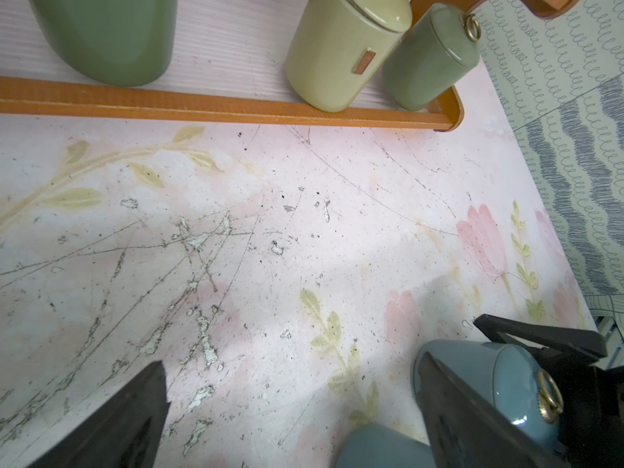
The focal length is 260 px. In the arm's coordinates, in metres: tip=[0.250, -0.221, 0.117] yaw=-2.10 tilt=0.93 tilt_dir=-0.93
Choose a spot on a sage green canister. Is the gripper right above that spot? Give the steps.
Sage green canister: at (111, 38)
Going straight down, the gripper lands at: (226, 356)
Gap right in the image ≈ -0.092 m
Gap up in the image ≈ 0.157 m
Image right, in the arm's axes = (cos(yaw), sin(yaw)) = (cos(-2.10), sin(-2.10)) = (-0.505, -0.863)
Image up, in the arm's axes = (-sin(yaw), cos(yaw)) = (0.863, -0.505)
Move = gap right × image right + gap up × image up = -0.092 × (-0.505, -0.863) + 0.157 × (0.863, -0.505) = (0.182, 0.000) m
New position = tip + move = (0.250, -0.221) + (0.182, 0.000) = (0.432, -0.221) m
Length of the move = √(0.182² + 0.000²) = 0.182 m
Lined up (within 0.02 m)? 0.182 ≥ 0.02, so no
